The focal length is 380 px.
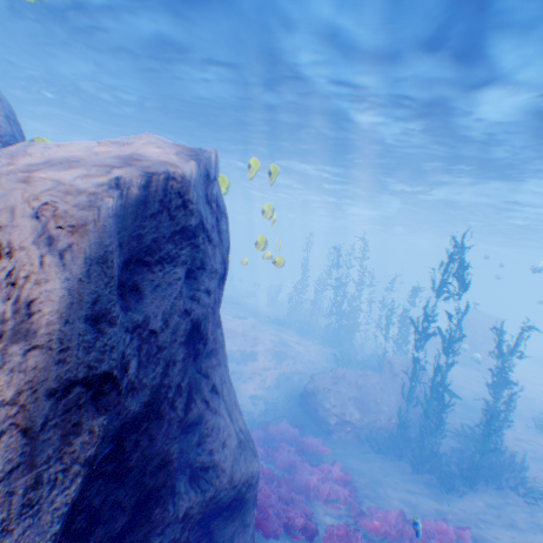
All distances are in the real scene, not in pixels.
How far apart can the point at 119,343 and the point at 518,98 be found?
1591cm

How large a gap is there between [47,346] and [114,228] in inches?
45.9

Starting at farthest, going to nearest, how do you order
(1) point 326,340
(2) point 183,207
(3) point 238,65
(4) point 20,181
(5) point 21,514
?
(1) point 326,340 > (3) point 238,65 > (2) point 183,207 > (4) point 20,181 > (5) point 21,514

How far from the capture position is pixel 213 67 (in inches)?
630

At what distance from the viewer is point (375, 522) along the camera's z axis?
9.54 m

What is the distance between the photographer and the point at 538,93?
1292 centimetres

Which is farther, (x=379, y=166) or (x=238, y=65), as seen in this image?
(x=379, y=166)

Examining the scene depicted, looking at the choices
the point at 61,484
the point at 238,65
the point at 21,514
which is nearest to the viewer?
the point at 21,514

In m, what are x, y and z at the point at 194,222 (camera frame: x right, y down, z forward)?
(-0.95, -0.60, 4.68)

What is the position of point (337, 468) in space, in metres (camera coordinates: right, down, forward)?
(2.23, 6.61, 12.39)

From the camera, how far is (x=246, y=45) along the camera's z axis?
1376 centimetres

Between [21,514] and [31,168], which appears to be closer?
[21,514]

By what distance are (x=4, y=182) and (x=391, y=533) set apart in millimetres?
11080

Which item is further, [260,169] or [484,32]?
[260,169]

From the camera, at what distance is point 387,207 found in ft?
127

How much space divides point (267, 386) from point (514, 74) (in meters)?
16.3

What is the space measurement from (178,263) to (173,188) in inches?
34.1

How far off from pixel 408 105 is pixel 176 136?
58.9 feet

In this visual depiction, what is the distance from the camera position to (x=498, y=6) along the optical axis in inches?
376

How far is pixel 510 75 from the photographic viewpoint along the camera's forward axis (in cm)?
1227

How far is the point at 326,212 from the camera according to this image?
5073 cm

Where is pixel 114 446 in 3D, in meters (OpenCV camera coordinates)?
(-1.40, 1.56, 3.32)

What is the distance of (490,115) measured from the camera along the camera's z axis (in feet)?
49.8
